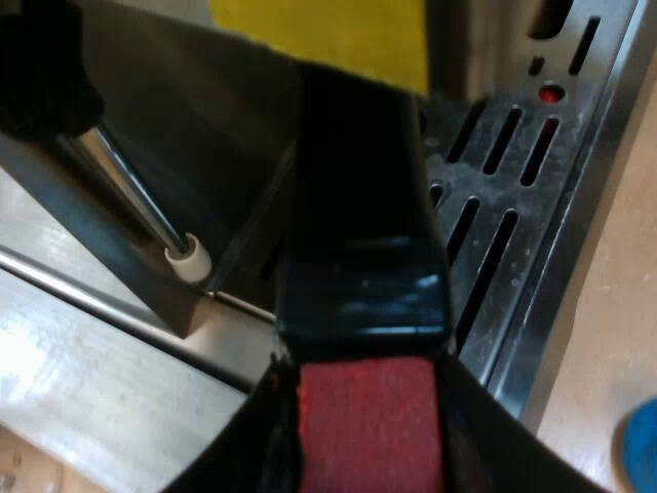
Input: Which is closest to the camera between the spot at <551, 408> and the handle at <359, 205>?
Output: handle at <359, 205>
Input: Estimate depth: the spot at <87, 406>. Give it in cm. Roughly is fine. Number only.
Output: 24
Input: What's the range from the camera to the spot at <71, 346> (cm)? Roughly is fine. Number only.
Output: 25
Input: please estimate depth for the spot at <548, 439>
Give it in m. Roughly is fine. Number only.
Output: 0.26
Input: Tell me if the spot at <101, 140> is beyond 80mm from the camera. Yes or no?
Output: yes
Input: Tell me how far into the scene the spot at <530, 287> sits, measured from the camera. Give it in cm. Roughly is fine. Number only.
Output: 23
